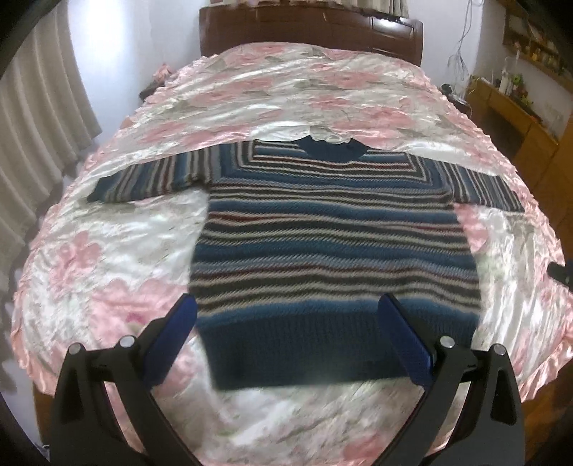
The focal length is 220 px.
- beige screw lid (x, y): not found
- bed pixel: column 118, row 229
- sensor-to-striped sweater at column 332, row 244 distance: 34.5 cm
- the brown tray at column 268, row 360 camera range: brown tray not visible
